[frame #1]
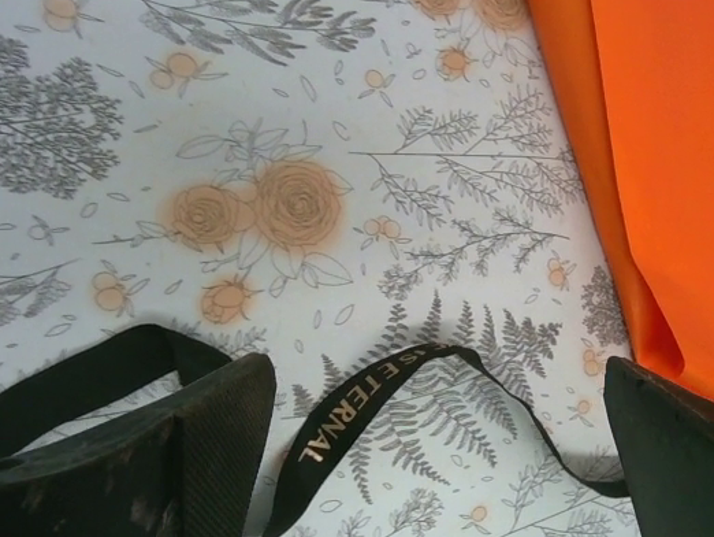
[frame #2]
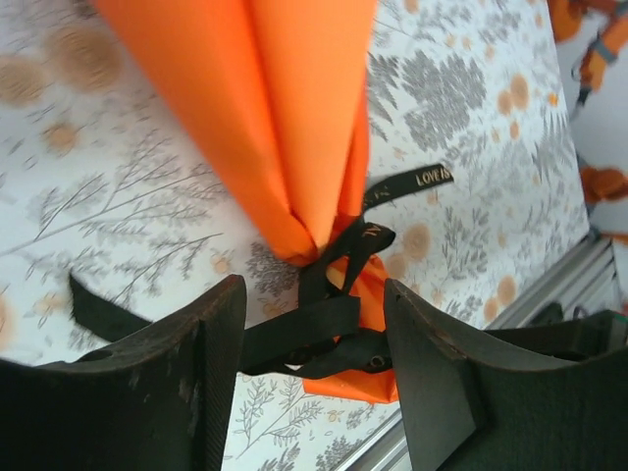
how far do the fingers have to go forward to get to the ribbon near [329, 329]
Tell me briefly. Around 0.030 meters to go.
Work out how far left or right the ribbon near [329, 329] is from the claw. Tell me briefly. Estimate: 0.010 meters to the right.
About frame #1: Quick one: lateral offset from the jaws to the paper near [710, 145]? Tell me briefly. 0.164 meters to the right, approximately.
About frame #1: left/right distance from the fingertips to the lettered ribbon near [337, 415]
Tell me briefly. Looks like 0.047 meters to the left.
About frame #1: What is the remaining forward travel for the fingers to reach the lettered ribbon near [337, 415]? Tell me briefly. It's 0.038 meters.
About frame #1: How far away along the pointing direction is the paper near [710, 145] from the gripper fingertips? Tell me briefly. It's 0.197 meters.
